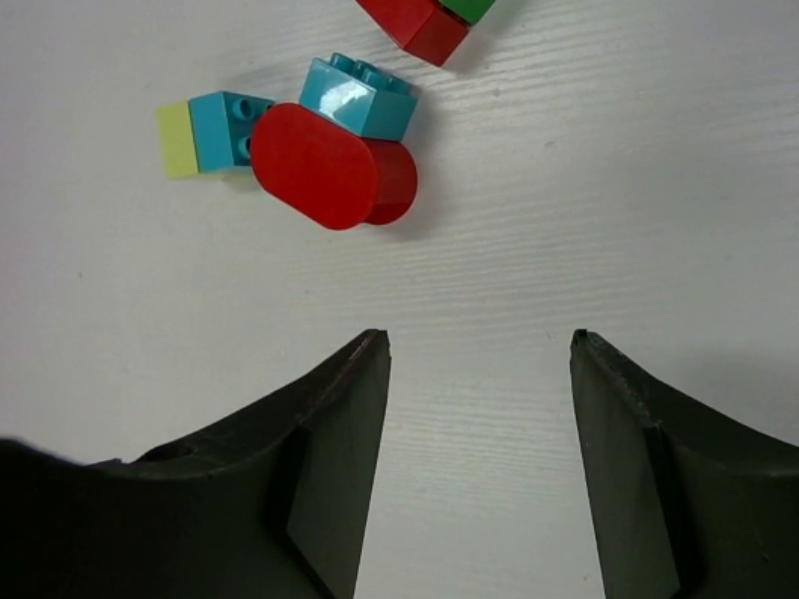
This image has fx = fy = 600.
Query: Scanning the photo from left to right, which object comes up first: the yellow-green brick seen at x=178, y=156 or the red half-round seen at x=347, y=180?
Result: the yellow-green brick
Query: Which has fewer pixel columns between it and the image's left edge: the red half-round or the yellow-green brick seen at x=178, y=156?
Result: the yellow-green brick
